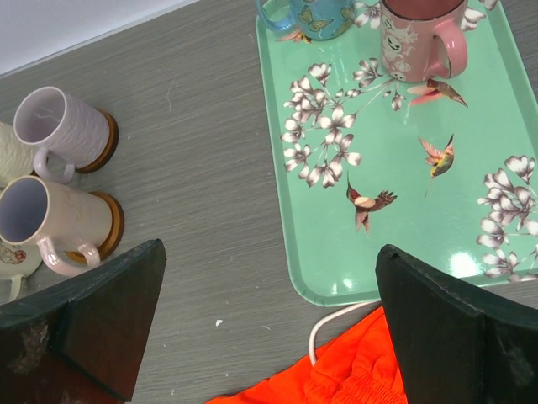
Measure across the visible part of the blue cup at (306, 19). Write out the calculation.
Real size: about 12.4 cm
Endpoints: (261, 19), (353, 19)
Size in the image = 353 - 261 = 92 px
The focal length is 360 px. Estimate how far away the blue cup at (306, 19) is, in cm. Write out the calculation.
Distance = focal length * real size / size in the image = 360 * 12.4 / 92 = 48.5 cm
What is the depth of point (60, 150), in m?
0.51
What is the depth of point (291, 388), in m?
0.41
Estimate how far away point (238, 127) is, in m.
0.52
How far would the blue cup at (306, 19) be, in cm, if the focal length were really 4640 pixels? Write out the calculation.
Distance = focal length * real size / size in the image = 4640 * 12.4 / 92 = 625.4 cm
